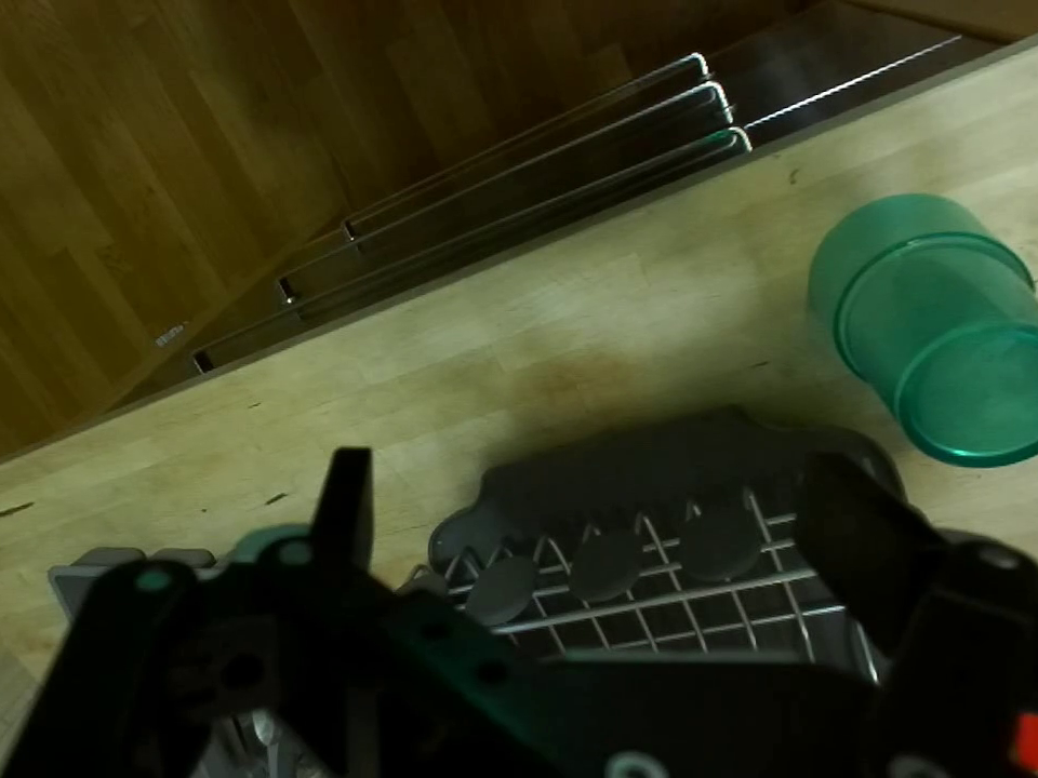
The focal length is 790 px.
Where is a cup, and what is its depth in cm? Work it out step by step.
Pixel: (936, 325)
Opposite edges: (875, 391), (1027, 268)
Span in pixels = sqrt((1027 - 875)^2 + (391 - 268)^2) = 196 px
Physical span ≈ 8.6 cm
Distance from the camera = focal length * physical span / span in pixels = 790 * 8.6 / 196 = 34.7 cm
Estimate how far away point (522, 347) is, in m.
0.498
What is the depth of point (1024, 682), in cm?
8.4
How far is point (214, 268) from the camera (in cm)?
160.8
